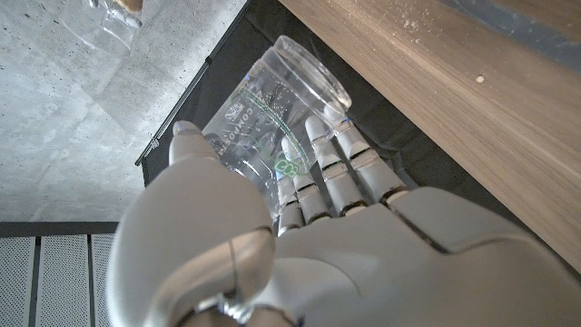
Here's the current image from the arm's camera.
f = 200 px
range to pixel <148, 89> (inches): 35.5
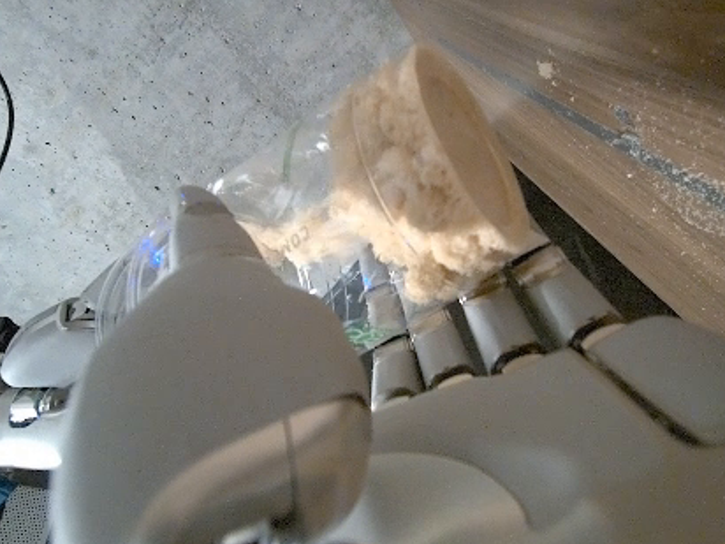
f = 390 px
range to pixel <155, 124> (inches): 32.3
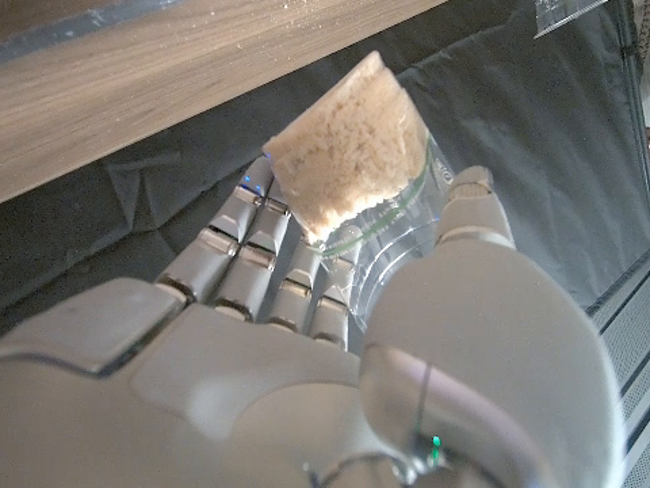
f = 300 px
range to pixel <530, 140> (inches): 28.7
